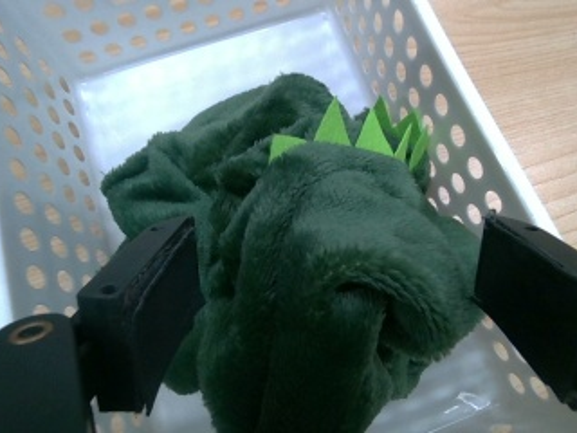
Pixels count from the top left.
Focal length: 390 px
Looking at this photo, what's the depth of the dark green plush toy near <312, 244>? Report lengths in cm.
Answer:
about 8.9 centimetres
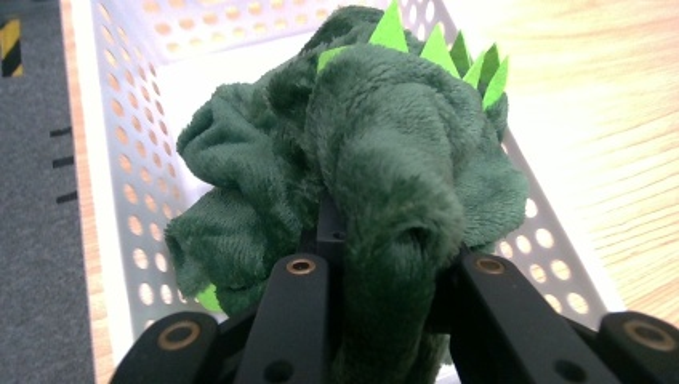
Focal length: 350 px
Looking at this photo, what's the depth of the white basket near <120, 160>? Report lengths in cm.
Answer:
about 14.4 centimetres
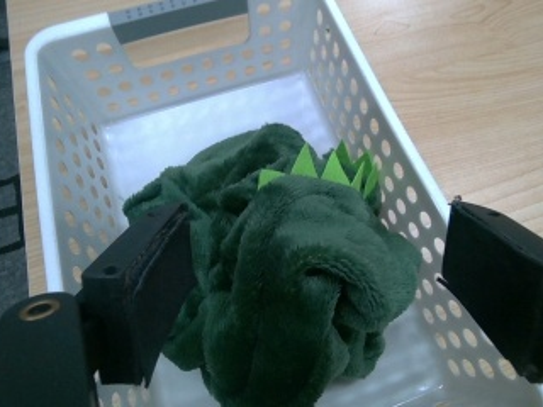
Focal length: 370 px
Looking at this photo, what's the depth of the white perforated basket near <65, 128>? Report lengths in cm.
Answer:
about 20.4 centimetres
